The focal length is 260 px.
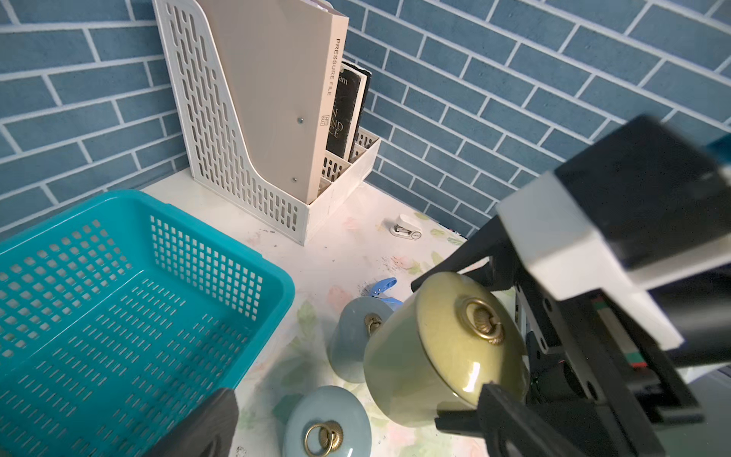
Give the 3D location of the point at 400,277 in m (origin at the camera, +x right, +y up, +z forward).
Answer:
(0.082, -0.061, 0.490)

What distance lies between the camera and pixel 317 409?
24.1 centimetres

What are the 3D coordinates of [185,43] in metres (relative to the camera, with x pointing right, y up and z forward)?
(-0.226, 0.246, 0.337)

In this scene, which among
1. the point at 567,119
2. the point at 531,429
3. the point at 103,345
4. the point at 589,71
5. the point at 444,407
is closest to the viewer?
the point at 531,429

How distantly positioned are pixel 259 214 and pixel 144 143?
227 mm

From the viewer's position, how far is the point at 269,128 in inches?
14.41

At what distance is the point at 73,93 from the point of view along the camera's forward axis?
345 millimetres

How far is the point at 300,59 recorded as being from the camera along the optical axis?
295 millimetres

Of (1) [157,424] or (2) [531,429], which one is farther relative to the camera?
(1) [157,424]

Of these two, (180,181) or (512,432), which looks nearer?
(512,432)

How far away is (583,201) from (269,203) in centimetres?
43.2

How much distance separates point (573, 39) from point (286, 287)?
560 millimetres

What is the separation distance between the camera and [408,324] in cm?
15.3

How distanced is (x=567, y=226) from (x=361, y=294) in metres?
0.374

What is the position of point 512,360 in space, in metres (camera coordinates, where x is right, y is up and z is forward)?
(0.085, -0.060, 0.141)

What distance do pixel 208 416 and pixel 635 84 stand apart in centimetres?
65.0

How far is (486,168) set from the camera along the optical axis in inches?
22.26

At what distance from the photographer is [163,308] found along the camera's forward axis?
0.350 m

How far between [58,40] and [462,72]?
59.7 cm

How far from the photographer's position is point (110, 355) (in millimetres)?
303

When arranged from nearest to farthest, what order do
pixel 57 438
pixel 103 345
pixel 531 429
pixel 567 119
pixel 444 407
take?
pixel 531 429
pixel 444 407
pixel 57 438
pixel 103 345
pixel 567 119

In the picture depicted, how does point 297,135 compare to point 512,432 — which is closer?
point 512,432

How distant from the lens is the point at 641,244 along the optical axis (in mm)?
70
